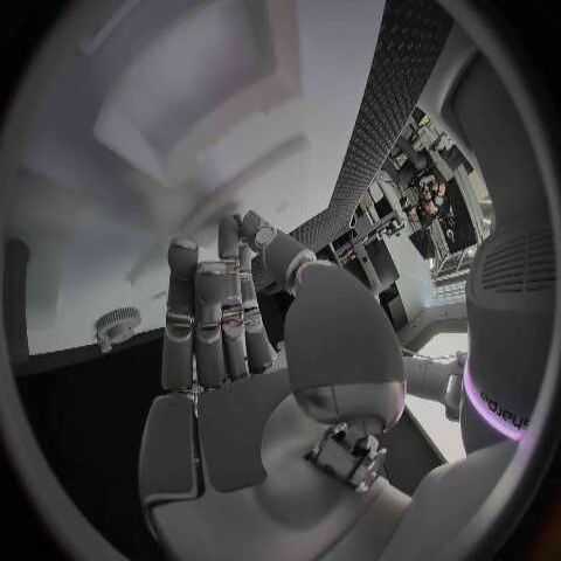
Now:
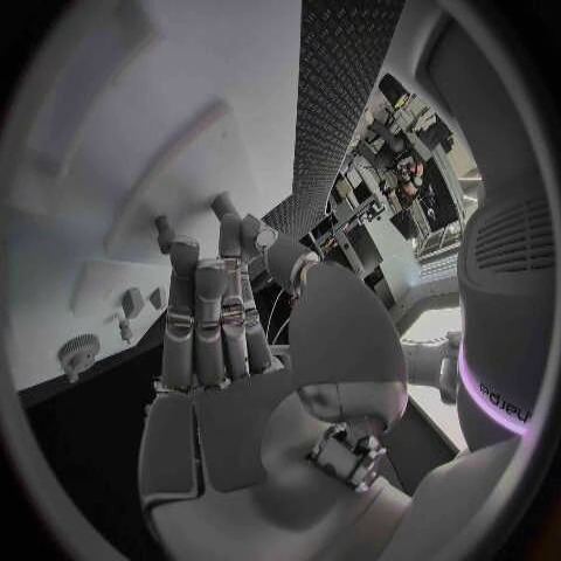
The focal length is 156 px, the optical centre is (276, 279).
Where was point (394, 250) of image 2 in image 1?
[411, 269]
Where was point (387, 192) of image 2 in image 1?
[407, 209]
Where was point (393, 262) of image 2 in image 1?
[409, 281]
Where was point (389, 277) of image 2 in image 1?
[404, 296]
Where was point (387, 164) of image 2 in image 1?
[409, 180]
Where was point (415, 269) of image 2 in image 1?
[431, 290]
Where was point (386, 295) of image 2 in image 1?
[400, 313]
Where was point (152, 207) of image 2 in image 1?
[230, 206]
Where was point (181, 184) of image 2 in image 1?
[256, 192]
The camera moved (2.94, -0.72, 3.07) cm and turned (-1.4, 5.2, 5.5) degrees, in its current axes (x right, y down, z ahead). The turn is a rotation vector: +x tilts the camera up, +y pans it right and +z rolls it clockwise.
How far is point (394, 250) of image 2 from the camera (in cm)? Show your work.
In image 1: (411, 269)
Lens distortion: too large to triangulate
Depth ≈ 278.7 cm
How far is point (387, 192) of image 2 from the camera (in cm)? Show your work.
In image 1: (407, 209)
Lens distortion: too large to triangulate
Depth ≈ 187.3 cm
